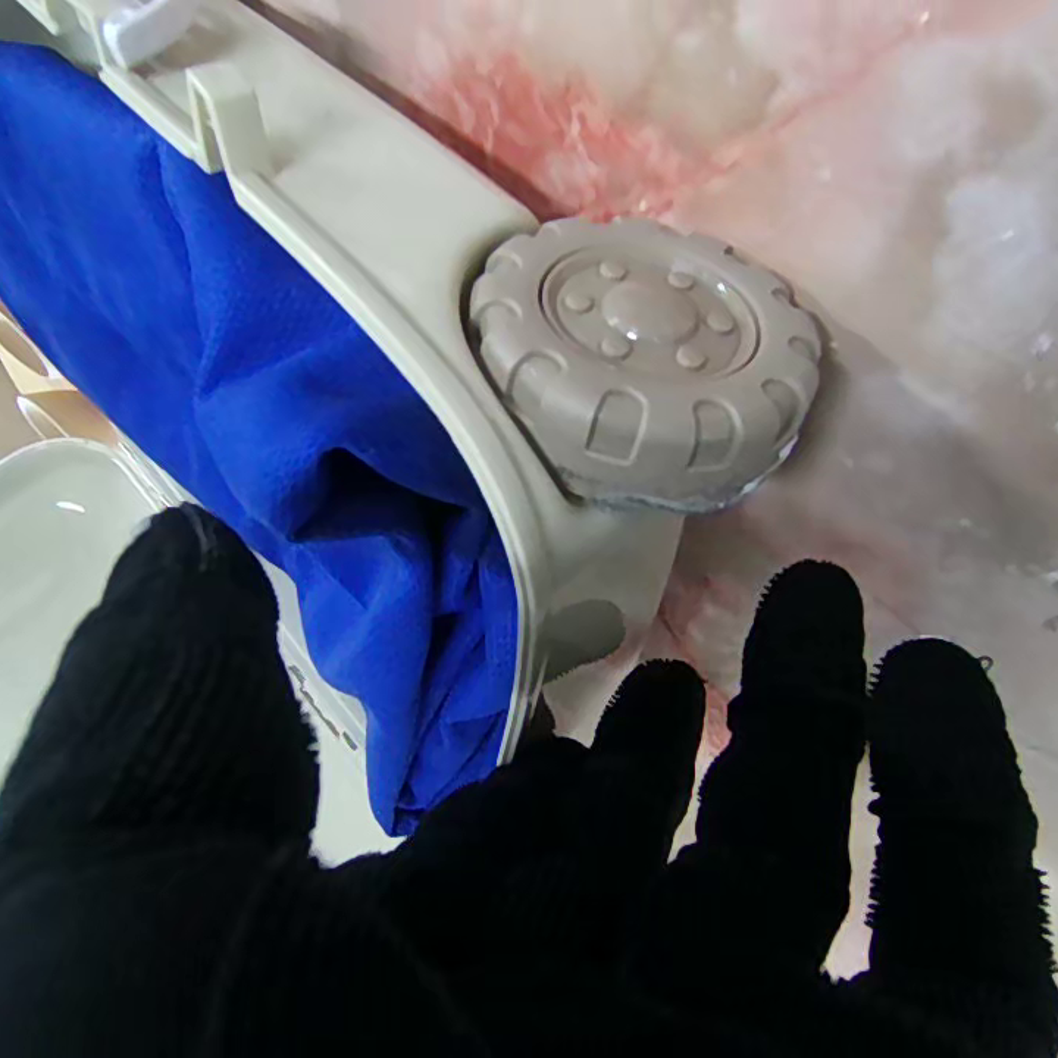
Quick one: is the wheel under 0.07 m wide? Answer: Yes.
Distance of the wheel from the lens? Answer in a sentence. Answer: The range from the camera to the wheel is 0.118 m.
